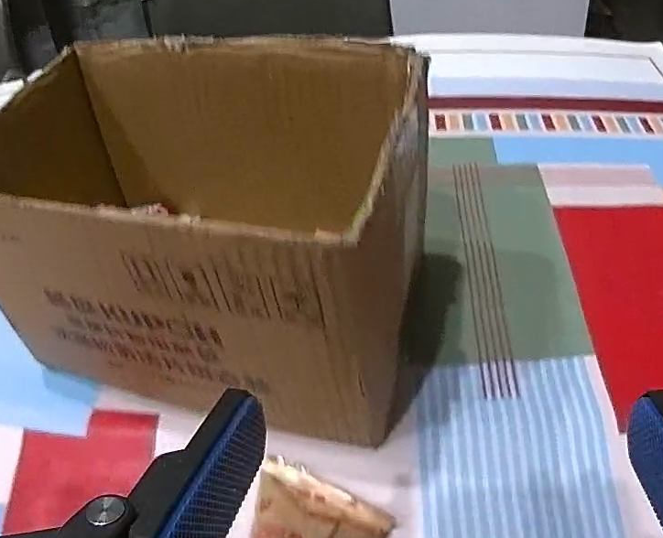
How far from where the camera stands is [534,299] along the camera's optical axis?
1.110 ft

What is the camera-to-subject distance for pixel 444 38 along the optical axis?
60.1 centimetres

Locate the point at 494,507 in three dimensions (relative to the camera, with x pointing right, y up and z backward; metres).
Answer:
(0.076, -0.120, -0.255)

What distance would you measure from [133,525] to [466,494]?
0.22 m

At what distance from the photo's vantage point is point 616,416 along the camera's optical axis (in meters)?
0.27

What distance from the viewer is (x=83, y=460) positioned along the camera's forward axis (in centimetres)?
29.6

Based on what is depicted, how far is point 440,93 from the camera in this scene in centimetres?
51.8

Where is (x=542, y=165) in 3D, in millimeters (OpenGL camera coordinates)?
(169, 84, -427)

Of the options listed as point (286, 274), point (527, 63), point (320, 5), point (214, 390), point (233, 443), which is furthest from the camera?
point (320, 5)

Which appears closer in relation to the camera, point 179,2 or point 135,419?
point 135,419

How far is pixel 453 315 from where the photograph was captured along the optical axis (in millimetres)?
339

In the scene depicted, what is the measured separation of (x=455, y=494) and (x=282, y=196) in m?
0.21

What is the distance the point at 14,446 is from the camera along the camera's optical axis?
0.30 metres

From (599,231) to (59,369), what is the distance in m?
0.38

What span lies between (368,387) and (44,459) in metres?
0.21

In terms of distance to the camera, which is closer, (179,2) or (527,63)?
(527,63)

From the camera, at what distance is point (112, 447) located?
0.30 meters

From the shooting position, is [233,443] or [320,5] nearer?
[233,443]

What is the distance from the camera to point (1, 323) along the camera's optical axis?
375mm

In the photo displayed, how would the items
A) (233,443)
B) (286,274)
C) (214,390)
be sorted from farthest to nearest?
(214,390), (286,274), (233,443)

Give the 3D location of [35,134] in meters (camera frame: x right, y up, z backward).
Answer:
(-0.188, 0.078, -0.310)

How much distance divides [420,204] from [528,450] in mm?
145

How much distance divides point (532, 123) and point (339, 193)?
0.23 metres
